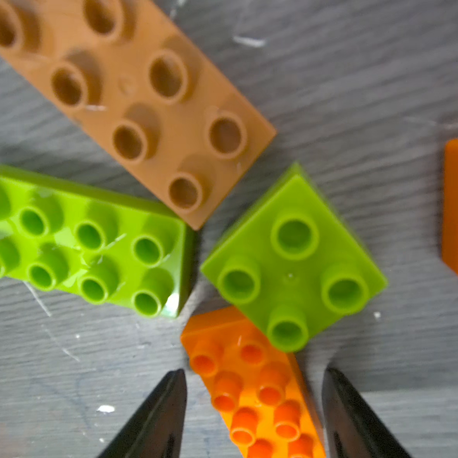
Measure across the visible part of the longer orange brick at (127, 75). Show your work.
Real size ~ 3.1 cm
Edge pixels: (81, 127), (173, 24)
Apparent size = sqrt((173 - 81)**2 + (127 - 24)**2) = 138 px
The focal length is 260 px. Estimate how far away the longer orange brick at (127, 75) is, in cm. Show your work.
Distance = focal length * real size / apparent size = 260 * 3.1 / 138 = 5.8 cm
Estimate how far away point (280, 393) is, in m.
0.08
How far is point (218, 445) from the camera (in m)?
0.12
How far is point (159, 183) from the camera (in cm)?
6.5
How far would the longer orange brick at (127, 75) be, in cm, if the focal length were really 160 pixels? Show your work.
Distance = focal length * real size / apparent size = 160 * 3.1 / 138 = 3.6 cm
